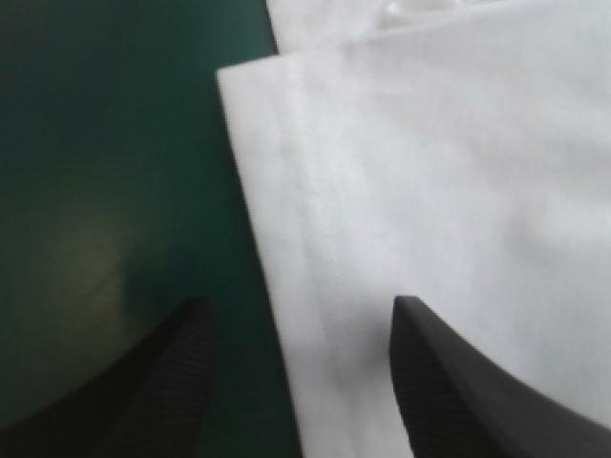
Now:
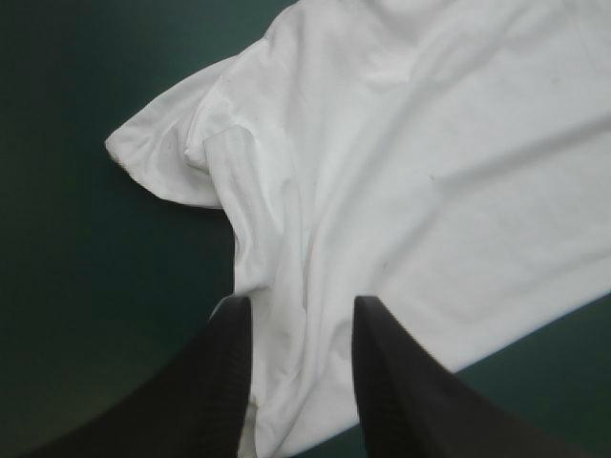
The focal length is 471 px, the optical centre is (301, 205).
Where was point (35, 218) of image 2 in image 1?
[13, 85]
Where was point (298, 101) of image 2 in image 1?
out of view
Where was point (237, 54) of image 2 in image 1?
out of view
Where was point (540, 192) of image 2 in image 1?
out of view
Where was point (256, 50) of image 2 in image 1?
out of view
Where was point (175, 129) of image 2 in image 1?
out of view
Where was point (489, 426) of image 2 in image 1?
on the gripper
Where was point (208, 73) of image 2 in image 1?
out of view
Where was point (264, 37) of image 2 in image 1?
out of view
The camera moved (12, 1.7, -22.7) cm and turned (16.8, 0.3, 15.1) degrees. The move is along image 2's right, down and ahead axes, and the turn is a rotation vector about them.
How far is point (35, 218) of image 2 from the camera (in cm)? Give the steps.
Match in image 1: (13, 85)
Lens distortion: small
Without the rotation = (13, 85) rotated by (-16.8, -0.3, -15.1) degrees = (9, 302)
Parallax in y = 302 - 218 = 84 px
Pixels from centre = 302 - 205 = 97 px
Depth = (focal length · move down - pixels from centre · move ahead) / parallax = (471 · 1.7 - 97 · (-22.7)) / 84 = (800.7 - (-2201.9)) / 84 = 3002.6 / 84 = 35.7 cm
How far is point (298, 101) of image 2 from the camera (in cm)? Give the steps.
Match in image 1: out of view, so can't triangulate
Estimated depth ≈ 37.6 cm
